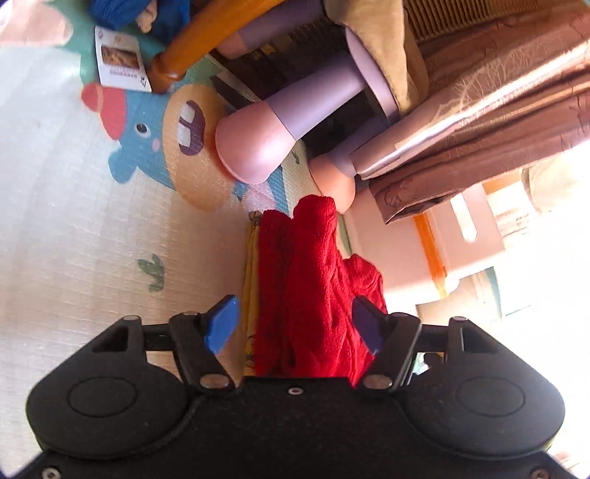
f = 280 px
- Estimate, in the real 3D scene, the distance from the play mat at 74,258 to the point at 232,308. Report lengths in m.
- roughly 0.113 m
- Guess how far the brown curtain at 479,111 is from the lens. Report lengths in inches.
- roughly 11.4 in
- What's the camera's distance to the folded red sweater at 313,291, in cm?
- roughly 19.8 cm
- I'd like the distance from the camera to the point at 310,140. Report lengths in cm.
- roughly 54.7 cm
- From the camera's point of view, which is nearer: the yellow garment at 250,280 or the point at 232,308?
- the point at 232,308
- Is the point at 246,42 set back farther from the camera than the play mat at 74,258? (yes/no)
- yes
